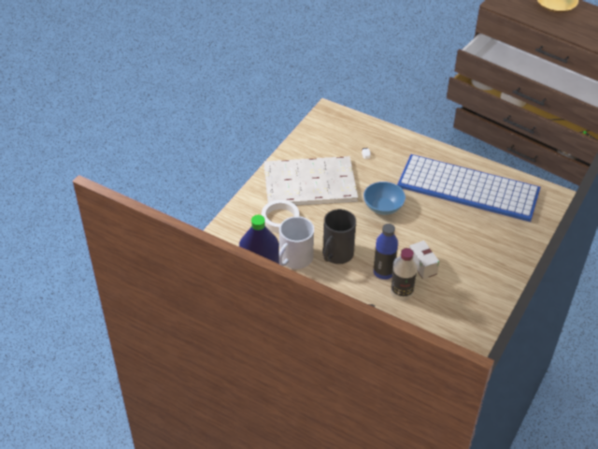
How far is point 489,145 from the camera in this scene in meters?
3.714

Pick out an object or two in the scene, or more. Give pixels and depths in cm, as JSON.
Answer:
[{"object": "mug", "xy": [296, 250], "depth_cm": 223.8}]

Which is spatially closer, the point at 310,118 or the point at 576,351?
the point at 310,118

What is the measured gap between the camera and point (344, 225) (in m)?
2.306

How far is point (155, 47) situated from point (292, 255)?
217.3 cm

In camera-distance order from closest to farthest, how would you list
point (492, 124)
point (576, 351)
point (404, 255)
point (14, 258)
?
point (404, 255)
point (576, 351)
point (14, 258)
point (492, 124)

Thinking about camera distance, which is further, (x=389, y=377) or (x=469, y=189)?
(x=469, y=189)

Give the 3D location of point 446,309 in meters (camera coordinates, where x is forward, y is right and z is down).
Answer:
(2.204, 0.346, 0.199)

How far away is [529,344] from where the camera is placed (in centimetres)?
201.0

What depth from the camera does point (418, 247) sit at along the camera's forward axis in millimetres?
2272

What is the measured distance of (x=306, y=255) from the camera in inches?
89.07

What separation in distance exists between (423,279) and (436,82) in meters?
1.895

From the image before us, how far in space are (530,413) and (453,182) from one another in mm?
845

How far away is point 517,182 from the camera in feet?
8.129

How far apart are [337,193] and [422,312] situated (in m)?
0.427

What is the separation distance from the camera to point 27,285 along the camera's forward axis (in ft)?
10.498

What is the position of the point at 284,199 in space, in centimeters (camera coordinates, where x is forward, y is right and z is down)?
(242.9, -3.8, -6.4)

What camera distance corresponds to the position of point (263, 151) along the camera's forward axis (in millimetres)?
3682
